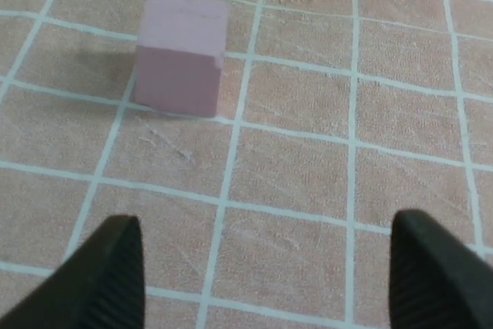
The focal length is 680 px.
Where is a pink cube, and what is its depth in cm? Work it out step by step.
Location: (182, 34)
Edges: (136, 50), (223, 59)
Apparent size = sqrt((223 - 136)**2 + (59 - 50)**2) = 87 px
Physical size ~ 3.4 cm
Distance = focal length * physical size / apparent size = 680 * 3.4 / 87 = 26.6 cm
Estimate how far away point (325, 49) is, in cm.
32.0
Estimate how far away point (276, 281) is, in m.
0.233
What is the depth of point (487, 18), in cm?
35.1
